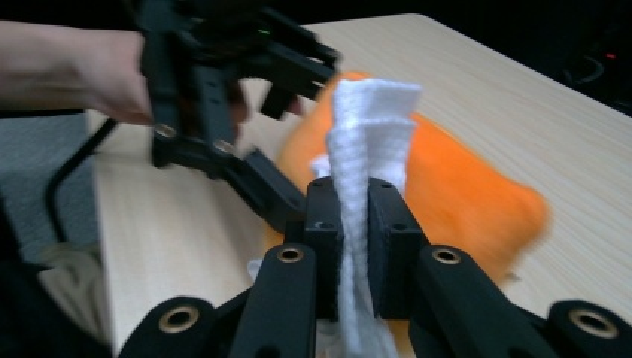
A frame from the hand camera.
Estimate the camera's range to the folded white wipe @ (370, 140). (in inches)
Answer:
4.0 inches
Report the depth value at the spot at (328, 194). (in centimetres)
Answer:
9.0 centimetres
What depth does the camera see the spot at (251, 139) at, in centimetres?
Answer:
32.2 centimetres
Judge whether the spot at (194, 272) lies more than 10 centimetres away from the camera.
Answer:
yes
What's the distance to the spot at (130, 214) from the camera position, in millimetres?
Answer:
246 millimetres
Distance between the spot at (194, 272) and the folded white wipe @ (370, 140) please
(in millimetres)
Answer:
168 millimetres
